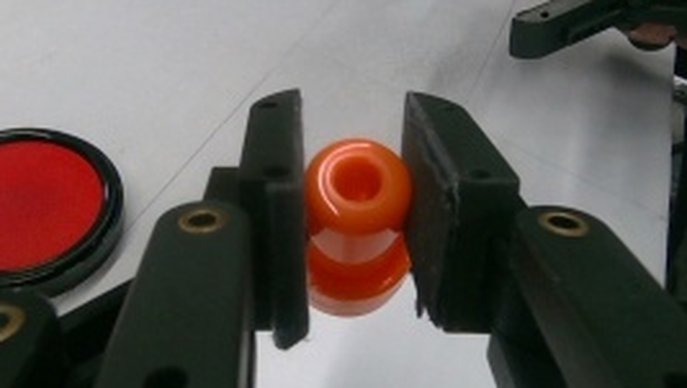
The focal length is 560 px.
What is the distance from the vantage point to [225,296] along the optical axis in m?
0.062

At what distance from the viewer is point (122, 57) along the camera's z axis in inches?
10.08

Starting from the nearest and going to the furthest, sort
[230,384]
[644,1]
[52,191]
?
[230,384], [52,191], [644,1]

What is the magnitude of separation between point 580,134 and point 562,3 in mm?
95

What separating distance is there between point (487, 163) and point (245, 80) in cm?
19.6

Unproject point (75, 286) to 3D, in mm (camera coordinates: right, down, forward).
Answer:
(-90, 31, 182)

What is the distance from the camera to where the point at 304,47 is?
29.0cm

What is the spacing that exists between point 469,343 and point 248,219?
148 millimetres

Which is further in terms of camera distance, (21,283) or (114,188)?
(114,188)

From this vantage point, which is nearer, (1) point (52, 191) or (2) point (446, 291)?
(2) point (446, 291)

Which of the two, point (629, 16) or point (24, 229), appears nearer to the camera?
point (24, 229)

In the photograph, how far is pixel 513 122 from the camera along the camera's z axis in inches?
11.40

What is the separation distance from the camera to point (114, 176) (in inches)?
7.83

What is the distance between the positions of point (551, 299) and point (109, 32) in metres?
0.258

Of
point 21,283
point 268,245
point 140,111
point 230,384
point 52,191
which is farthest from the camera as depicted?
point 140,111

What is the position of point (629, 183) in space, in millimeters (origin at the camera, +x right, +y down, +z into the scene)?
(139, -5, 279)

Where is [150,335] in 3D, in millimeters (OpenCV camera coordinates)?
(-20, 15, 56)

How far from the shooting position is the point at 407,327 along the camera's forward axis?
0.203m

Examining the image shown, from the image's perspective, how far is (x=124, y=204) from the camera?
208 millimetres

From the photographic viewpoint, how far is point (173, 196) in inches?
8.45

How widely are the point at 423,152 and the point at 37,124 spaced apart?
0.187 m

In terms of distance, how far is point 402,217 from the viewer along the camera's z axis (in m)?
0.103
